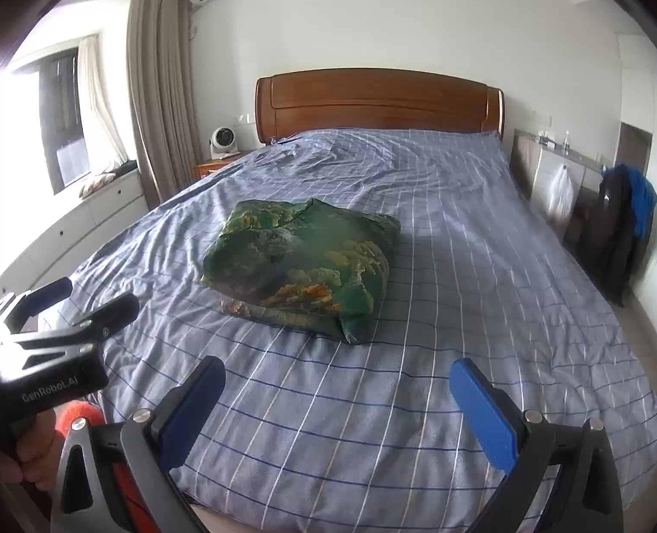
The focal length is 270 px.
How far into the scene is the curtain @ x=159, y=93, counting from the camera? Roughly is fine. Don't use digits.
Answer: fifty-eight inches
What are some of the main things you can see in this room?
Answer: Bed, folded green fabric, curtains, window, cabinets, hanging clothes.
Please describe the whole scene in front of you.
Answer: A bedroom is seen from the foot of a large bed with a wooden headboard and a grey-blue checked cover. A folded bundle of dark green patterned fabric lies on the bed, and black gripper parts are in the foreground. There are curtains and a window to the left, and a cabinet and dark and blue clothes to the right.
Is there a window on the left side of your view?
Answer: Yes, there is a window on the left.
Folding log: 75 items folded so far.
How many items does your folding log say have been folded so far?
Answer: The log says 75 items have been folded so far.
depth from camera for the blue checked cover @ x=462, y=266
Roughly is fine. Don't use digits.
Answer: twenty-one inches
